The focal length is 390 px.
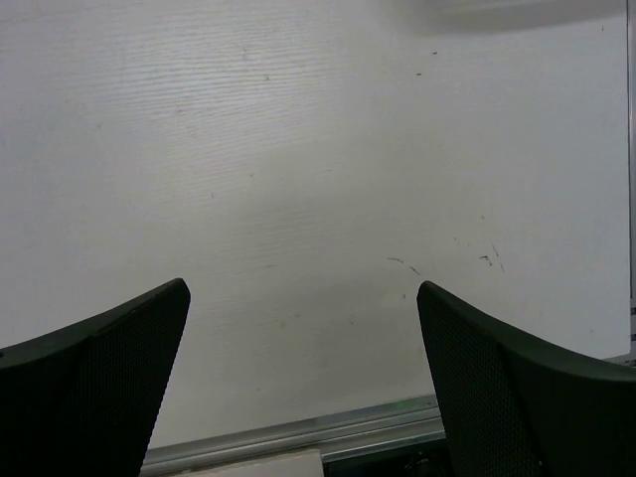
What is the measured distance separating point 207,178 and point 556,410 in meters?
0.308

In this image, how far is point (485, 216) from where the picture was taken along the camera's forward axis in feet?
1.173

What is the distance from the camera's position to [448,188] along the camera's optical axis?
1.146 ft

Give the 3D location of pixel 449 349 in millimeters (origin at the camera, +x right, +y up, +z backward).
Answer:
(39, -31, -115)

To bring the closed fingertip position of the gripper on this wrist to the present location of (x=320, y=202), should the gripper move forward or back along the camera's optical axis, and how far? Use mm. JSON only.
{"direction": "forward", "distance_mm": 192}

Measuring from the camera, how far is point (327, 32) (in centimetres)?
31.7

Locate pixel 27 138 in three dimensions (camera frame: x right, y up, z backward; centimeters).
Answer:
(-23.5, 8.6, -31.1)

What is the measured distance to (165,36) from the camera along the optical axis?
1.006ft

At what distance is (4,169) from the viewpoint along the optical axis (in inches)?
12.36

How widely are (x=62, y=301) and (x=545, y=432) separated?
14.86 inches

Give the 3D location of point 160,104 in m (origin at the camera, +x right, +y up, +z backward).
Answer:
(-0.129, 0.114, -0.315)

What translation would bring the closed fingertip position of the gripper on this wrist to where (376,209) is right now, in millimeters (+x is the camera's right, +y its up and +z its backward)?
(58, 48, -197)

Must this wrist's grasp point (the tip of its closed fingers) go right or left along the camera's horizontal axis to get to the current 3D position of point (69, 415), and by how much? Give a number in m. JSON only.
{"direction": "left", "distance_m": 0.045}

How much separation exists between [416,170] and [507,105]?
0.098 metres

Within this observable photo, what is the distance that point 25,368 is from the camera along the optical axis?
0.226 ft

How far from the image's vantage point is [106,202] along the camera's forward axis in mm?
325

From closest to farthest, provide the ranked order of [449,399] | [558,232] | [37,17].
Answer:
[449,399] → [37,17] → [558,232]

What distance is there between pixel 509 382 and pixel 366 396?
0.322 metres

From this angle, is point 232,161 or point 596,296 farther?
point 596,296

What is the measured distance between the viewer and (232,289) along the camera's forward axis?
34.8 centimetres

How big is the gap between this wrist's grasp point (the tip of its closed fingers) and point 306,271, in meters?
0.202

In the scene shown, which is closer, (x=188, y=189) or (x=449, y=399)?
(x=449, y=399)

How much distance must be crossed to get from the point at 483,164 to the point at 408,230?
0.292ft

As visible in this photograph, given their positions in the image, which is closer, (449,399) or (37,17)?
(449,399)

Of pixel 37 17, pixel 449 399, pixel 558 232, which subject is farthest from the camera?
pixel 558 232

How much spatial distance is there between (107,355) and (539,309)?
0.393 m

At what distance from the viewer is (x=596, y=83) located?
1.133ft
